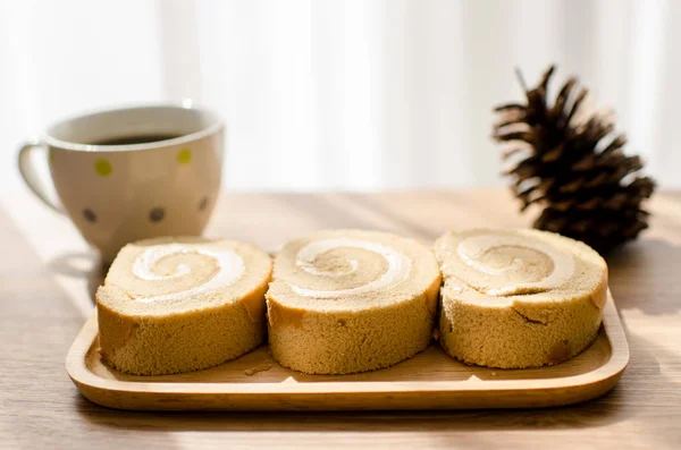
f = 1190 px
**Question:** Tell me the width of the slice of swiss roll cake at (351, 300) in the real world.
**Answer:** 0.08 metres.

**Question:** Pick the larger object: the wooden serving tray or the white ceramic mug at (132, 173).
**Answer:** The wooden serving tray.

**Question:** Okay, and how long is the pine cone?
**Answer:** 0.11 metres.

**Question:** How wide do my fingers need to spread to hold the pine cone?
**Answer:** 0.07 metres.

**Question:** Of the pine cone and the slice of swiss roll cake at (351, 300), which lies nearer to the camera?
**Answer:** The slice of swiss roll cake.

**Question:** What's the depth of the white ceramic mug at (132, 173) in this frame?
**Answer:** 0.63 metres.

